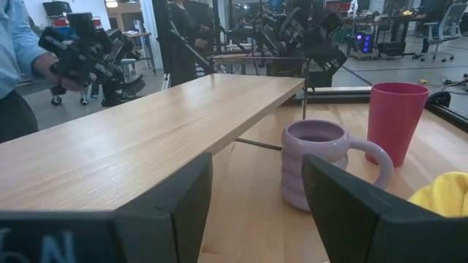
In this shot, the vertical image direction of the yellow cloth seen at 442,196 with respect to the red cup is down.
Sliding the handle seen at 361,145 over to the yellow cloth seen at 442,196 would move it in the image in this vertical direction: down.
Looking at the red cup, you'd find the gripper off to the left in this shot.
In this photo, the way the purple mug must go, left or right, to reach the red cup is right.
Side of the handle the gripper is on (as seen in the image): left
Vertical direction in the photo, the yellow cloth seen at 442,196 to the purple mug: up.
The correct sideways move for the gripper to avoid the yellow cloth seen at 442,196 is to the left.
